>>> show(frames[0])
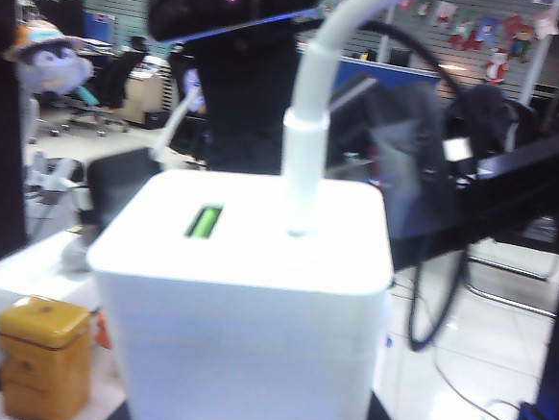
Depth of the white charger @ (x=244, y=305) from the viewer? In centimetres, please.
6.3 centimetres.
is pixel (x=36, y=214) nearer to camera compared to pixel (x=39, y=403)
No.
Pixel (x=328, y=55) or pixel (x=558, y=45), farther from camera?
Pixel (x=558, y=45).
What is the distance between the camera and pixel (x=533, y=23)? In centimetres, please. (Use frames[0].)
387.6 centimetres.
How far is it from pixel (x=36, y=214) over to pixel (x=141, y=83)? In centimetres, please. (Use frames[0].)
343.2 centimetres.
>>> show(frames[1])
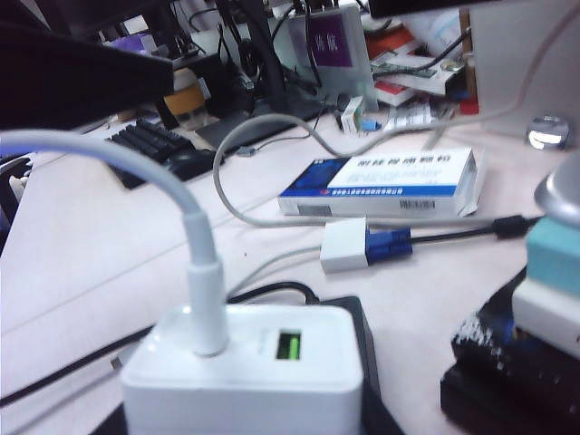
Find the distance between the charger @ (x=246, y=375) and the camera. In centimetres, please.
7.3 centimetres.
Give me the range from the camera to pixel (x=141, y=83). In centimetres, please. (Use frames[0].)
385.2 centimetres.
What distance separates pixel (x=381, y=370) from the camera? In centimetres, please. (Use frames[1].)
25.5 centimetres.
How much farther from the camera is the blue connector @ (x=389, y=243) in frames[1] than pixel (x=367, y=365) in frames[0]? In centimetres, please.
27.4 centimetres.
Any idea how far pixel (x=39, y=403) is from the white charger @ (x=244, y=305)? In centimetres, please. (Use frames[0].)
54.2 centimetres.
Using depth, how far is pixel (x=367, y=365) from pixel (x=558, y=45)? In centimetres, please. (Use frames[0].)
475.6 centimetres.
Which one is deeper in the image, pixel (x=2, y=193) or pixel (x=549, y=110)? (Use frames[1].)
Pixel (x=2, y=193).
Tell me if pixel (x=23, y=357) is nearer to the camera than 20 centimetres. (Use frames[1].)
No.
